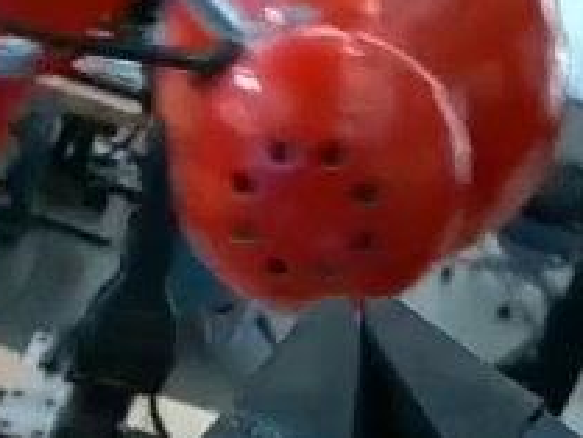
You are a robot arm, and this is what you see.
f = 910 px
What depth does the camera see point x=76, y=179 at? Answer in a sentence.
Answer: The distance between the lens and point x=76, y=179 is 348.0 centimetres.
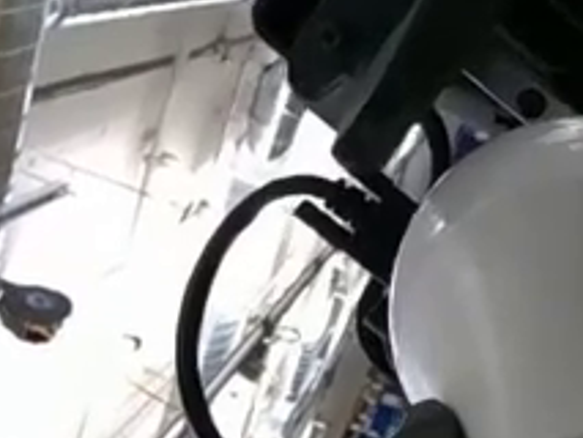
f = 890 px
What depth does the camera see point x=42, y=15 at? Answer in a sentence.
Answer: The distance between the lens and point x=42, y=15 is 281.9 centimetres.
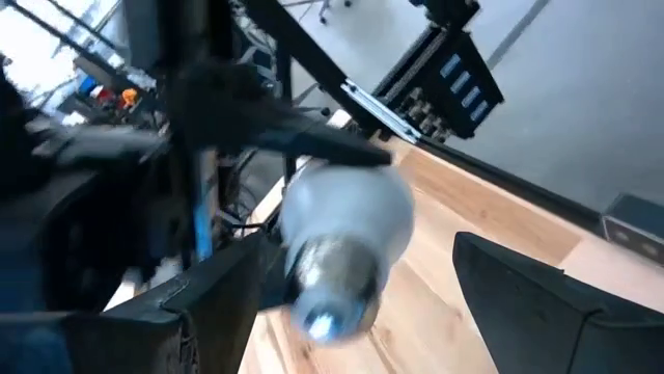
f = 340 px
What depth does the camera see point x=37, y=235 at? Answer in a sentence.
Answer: The distance between the lens and point x=37, y=235 is 9.1 centimetres.
